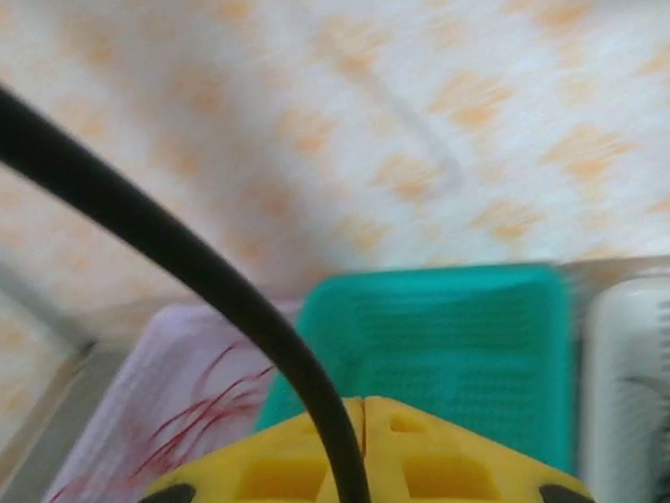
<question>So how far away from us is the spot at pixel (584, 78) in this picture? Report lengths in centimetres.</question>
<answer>33.8 centimeters</answer>
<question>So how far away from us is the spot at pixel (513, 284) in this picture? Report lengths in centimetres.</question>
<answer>48.5 centimeters</answer>
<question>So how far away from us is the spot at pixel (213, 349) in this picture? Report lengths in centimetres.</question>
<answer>72.9 centimeters</answer>
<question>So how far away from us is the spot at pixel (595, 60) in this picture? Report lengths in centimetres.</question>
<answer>32.7 centimeters</answer>
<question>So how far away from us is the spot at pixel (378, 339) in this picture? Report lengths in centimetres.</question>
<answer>60.1 centimeters</answer>
